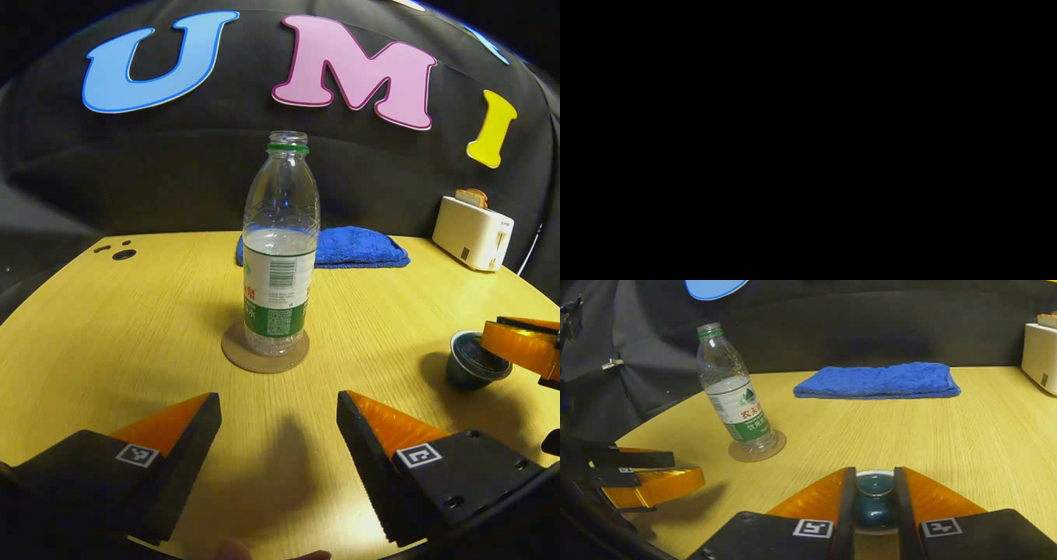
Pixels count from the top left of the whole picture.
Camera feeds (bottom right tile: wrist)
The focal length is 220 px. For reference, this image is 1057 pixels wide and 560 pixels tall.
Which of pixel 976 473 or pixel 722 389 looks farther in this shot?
pixel 722 389

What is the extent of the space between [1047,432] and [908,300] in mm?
385

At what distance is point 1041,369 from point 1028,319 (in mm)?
156

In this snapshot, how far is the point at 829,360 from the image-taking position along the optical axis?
21.36 inches

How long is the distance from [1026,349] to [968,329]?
151mm

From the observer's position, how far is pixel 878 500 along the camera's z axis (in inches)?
4.54

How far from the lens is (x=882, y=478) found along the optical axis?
0.435 feet

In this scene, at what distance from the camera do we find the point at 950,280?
0.834 feet

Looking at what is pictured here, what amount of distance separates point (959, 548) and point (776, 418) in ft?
1.187

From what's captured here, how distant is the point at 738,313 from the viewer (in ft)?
1.796

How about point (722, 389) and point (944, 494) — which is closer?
point (944, 494)

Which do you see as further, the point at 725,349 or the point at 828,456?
the point at 828,456

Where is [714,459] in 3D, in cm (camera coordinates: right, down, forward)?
(-15.6, 7.1, 30.7)

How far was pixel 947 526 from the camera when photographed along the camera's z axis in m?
0.058

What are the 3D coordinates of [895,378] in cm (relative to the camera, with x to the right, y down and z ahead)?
(16.8, -9.2, 38.7)

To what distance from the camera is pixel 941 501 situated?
0.085 metres

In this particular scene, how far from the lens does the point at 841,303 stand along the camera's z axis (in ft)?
1.328
